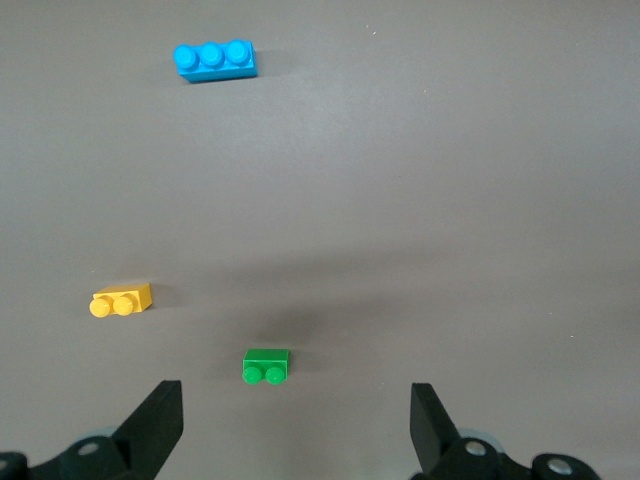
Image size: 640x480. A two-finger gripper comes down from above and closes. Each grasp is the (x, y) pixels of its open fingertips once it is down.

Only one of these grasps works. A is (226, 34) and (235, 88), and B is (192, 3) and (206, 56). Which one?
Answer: A

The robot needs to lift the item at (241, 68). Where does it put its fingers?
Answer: [[214, 39], [220, 82]]

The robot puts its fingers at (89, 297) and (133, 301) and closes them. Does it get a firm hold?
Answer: No

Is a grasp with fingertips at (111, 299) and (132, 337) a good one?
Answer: No

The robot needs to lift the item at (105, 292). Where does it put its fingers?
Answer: [[120, 277], [124, 318]]

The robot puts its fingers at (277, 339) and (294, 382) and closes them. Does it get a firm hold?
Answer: Yes

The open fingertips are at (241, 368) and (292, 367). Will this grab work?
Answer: Yes

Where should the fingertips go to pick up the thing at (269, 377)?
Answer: [[238, 366], [296, 363]]

